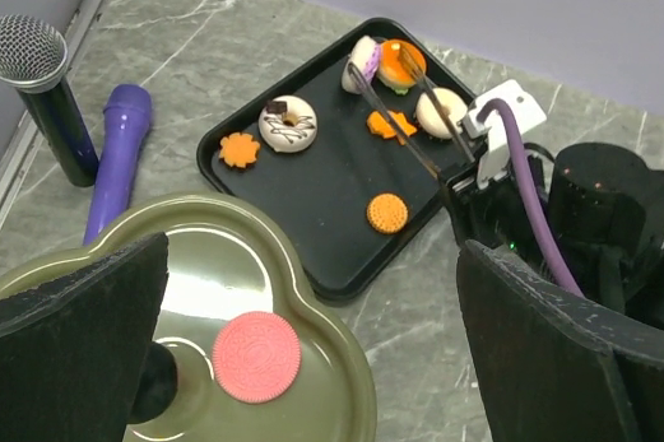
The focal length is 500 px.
If the gripper always grabs whichever remaining object is closest to the camera, would it grab the white donut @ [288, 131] earlier than the microphone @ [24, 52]?
[A] yes
[B] no
[B] no
Would the white donut have to shift right in the image to move horizontally toward the microphone?
[A] yes
[B] no
[B] no
If a plate must go to the left of both the microphone and the white donut in the image, which one must it go beside, the microphone or the white donut?
[A] the microphone
[B] the white donut
[A] the microphone
If a gradient fades the image to black at its bottom edge, which of the microphone or the white donut would be dimmed more?
[A] the white donut
[B] the microphone
[A] the white donut
Suppose the wrist-camera picture is spun 180 degrees. Of the white donut or the microphone, which ends up closer to the image's bottom?
[A] the white donut
[B] the microphone
[B] the microphone
